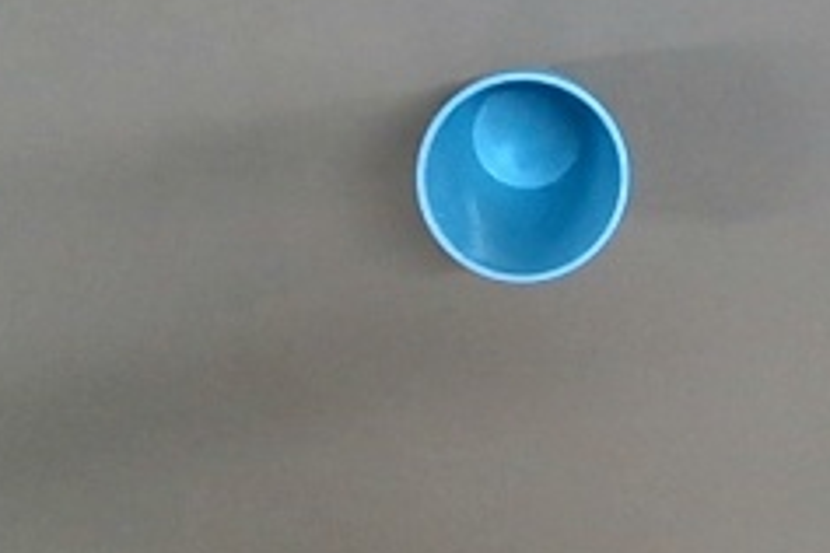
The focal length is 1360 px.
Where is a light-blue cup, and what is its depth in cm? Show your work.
Location: (520, 162)
Opposite edges: (418, 176), (628, 176)
Apparent size = 628 - 418 = 210 px
Real size ≈ 8.9 cm
Depth = focal length * real size / apparent size = 1360 * 8.9 / 210 = 57.6 cm
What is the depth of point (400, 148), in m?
0.599
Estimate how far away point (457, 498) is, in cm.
62.3
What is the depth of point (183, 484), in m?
0.619
